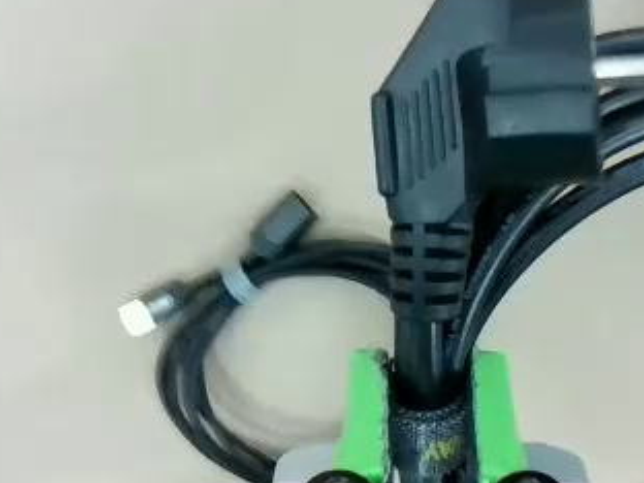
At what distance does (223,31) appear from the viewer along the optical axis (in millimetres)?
321

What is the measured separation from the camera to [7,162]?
34.0 centimetres

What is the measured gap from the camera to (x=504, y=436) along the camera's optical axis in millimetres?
117

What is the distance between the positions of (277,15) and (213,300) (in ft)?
0.443

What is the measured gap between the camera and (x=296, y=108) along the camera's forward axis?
0.334m

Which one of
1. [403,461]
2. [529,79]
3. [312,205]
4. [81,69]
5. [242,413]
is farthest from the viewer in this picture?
[242,413]

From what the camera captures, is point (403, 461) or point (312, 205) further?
point (312, 205)

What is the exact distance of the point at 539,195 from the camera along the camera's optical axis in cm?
13.1

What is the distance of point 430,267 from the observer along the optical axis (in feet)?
0.413

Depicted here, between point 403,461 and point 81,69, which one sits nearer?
point 403,461

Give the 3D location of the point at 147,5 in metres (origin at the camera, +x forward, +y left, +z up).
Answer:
(0.315, 0.079, 0.104)

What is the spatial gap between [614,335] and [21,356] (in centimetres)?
32.3

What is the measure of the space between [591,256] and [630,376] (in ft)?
0.279

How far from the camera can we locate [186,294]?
360 mm

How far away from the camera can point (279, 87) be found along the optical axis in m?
0.331

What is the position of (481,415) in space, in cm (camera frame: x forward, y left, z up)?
(12.3, -2.7, -3.0)

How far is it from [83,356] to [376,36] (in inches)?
8.74

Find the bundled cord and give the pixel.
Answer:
(432, 333)
